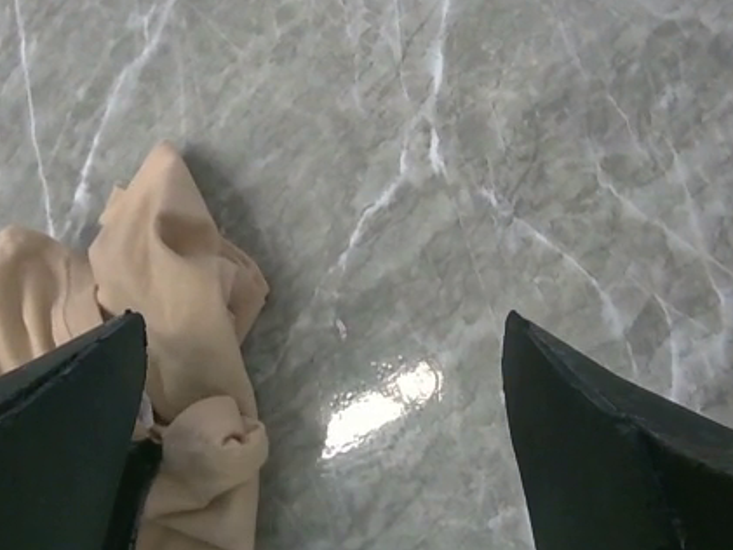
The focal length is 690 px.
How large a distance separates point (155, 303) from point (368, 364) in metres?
0.104

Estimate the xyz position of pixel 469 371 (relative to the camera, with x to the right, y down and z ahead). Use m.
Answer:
(0.044, 0.041, 0.297)

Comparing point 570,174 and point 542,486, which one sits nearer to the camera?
point 542,486

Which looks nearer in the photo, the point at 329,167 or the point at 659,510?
the point at 659,510

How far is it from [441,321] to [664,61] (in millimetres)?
142

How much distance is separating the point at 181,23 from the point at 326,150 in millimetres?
127

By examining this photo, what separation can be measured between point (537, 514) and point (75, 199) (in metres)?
0.352

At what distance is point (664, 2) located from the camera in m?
0.282

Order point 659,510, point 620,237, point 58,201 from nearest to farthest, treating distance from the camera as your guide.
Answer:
point 659,510
point 620,237
point 58,201

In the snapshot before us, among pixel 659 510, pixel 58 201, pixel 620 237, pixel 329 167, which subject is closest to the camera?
pixel 659 510

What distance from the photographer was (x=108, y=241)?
33.9 cm

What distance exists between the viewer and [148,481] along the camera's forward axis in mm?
300

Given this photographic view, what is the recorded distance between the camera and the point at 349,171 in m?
0.330

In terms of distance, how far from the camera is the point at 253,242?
34.7 cm

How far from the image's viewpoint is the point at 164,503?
0.998ft

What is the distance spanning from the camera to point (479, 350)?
297 millimetres

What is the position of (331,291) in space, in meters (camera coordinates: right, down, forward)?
(-0.017, 0.008, 0.327)

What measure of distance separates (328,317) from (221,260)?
58mm

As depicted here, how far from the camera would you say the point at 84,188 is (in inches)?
15.61

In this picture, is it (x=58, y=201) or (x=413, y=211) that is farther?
(x=58, y=201)

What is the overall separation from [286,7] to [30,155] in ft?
0.629

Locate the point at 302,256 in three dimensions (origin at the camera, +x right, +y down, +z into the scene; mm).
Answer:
(-32, -9, 335)

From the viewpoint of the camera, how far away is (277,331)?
1.102ft
